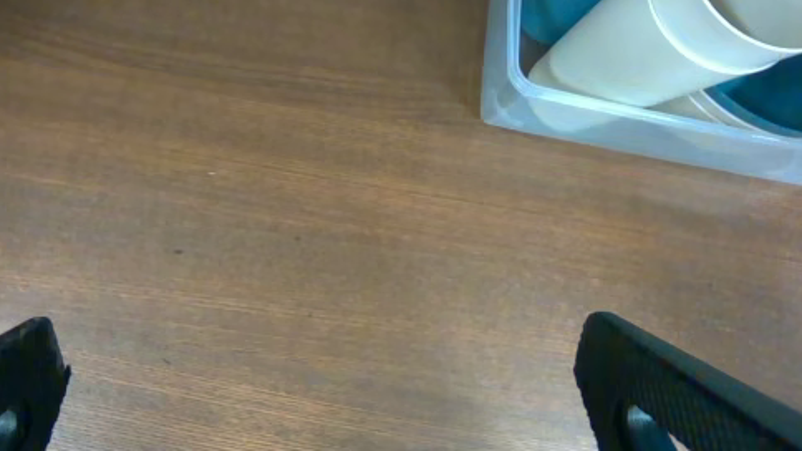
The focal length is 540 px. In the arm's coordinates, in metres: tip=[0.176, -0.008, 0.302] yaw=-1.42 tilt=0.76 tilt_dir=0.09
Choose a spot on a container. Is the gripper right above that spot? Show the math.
Container: pixel (647, 133)
Spot straight below the gripper: (295, 327)
Error right in the picture ≈ 0.253 m
Error up in the picture ≈ 0.139 m
Picture right, in the arm's axes = (cos(yaw), sin(yaw)) = (cos(-1.42), sin(-1.42)) = (0.150, -0.989)
Picture up, in the arm's axes = (-sin(yaw), cos(yaw)) = (0.989, 0.150)
Move = error right × picture right + error up × picture up = 0.253 × (0.150, -0.989) + 0.139 × (0.989, 0.150) = (0.175, -0.229) m
Goal = tip + move = (0.176, -0.008) + (0.175, -0.229) = (0.351, -0.237) m
Length of the move = √(0.175² + (-0.229)²) = 0.288 m
Lined up (within 0.02 m)? 0.288 ≥ 0.02, so no
